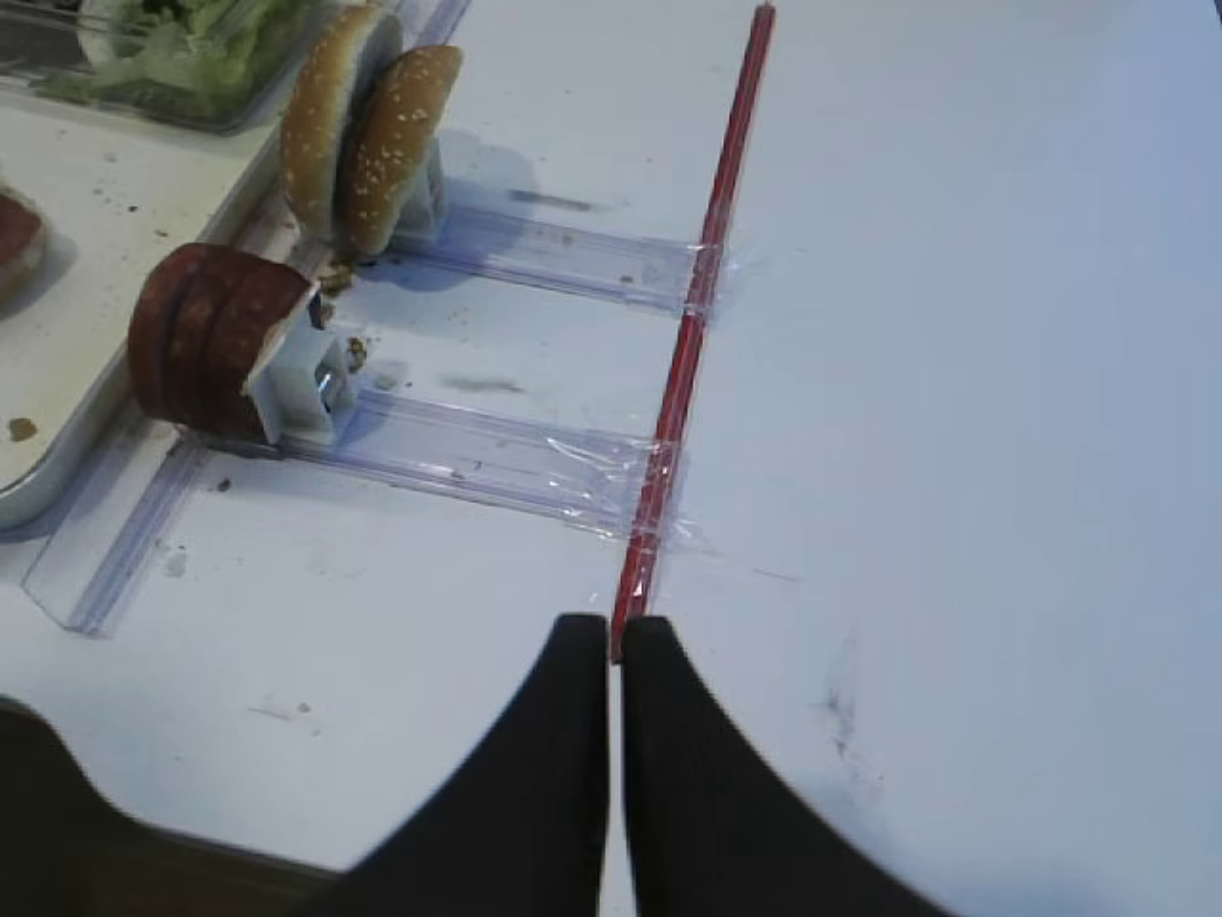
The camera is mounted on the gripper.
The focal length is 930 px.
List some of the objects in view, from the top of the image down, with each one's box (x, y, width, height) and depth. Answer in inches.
clear plastic container: [0, 0, 336, 134]; 16.2 in
clear plastic dispenser rail: [23, 0, 678, 636]; 12.3 in
white tray: [0, 0, 466, 529]; 16.0 in
red strip: [611, 2, 164, 659]; 12.6 in
sesame burger bun: [279, 4, 124, 237]; 12.7 in
sesame burger bun: [340, 46, 122, 212]; 13.0 in
sesame burger bun: [0, 185, 48, 119]; 14.5 in
brown burger patty: [0, 193, 44, 73]; 14.5 in
brown burger patty: [126, 243, 86, 177]; 11.7 in
brown burger patty: [164, 246, 99, 186]; 11.8 in
brown burger patty: [200, 260, 109, 179]; 12.1 in

